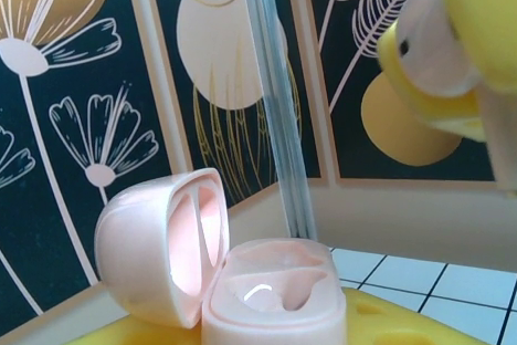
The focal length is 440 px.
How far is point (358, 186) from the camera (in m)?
0.821
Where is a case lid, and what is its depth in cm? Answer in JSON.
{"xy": [162, 229], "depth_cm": 6.0}
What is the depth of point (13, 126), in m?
0.497
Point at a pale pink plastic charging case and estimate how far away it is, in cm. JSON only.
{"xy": [268, 302], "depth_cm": 6.5}
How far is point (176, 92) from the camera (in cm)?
68.4
